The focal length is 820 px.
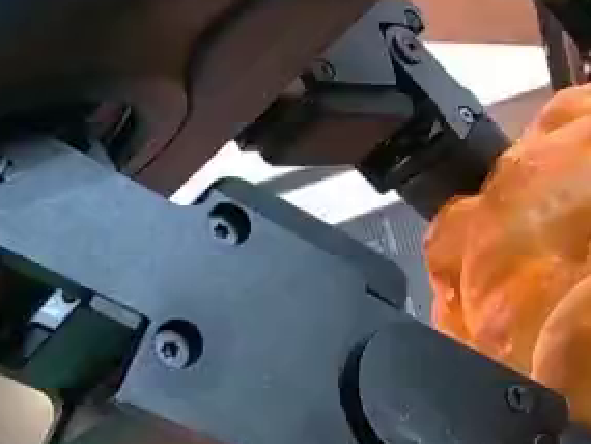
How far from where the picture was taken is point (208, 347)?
7.4 centimetres

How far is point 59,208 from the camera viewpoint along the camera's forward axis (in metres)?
0.070

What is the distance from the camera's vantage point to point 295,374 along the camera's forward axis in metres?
0.077

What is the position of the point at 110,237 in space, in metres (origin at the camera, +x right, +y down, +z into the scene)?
(-0.015, 0.001, 0.072)

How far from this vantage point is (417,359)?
0.272ft

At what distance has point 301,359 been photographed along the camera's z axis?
7.8 centimetres

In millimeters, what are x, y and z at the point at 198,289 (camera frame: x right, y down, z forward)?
(-8, 6, 74)

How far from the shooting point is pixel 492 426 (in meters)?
0.086

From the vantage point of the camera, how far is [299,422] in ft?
0.250

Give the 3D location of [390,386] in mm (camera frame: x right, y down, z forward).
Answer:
(9, 16, 80)

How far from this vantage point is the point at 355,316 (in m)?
0.082

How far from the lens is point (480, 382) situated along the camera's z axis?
86mm
